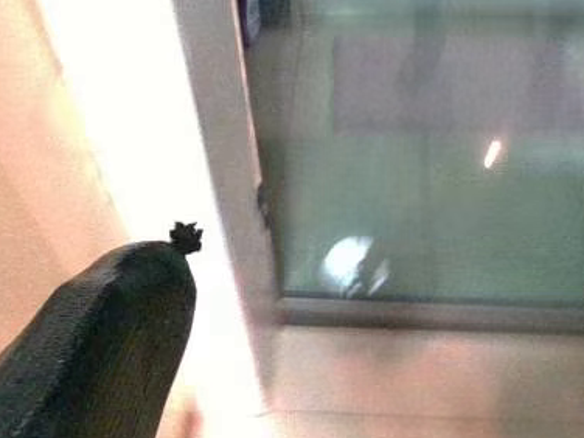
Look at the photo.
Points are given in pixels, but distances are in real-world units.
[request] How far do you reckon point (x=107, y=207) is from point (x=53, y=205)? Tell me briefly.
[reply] 7.3cm or so.
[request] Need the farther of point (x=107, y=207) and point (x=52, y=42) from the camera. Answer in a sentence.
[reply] Point (x=107, y=207) is farther.
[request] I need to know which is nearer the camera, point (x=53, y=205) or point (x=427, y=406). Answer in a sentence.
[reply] Point (x=53, y=205) is closer.
